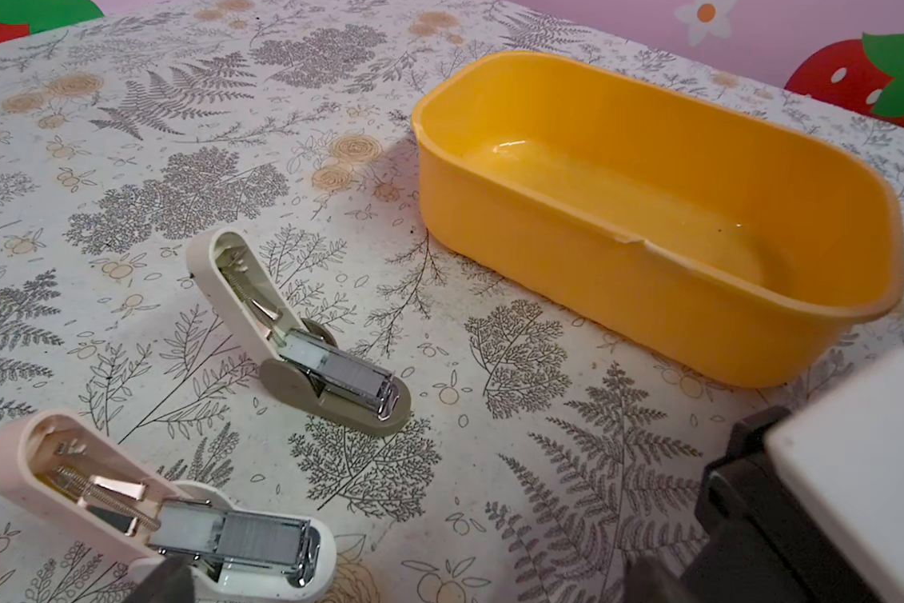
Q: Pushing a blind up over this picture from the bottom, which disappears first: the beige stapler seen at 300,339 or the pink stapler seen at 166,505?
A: The pink stapler
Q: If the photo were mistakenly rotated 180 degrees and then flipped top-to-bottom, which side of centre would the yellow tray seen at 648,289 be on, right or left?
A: Left
